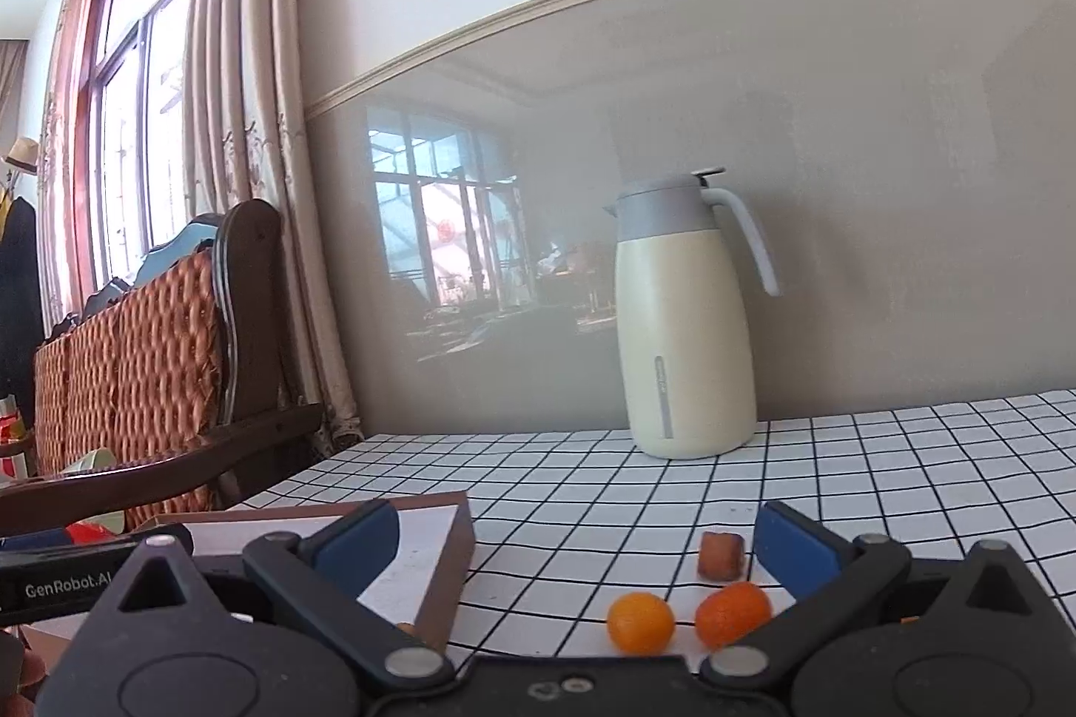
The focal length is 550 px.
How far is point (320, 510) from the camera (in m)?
0.406
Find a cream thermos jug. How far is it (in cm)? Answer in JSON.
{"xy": [680, 308], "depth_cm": 49.7}
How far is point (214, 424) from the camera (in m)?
0.685
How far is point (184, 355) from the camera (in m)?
0.709
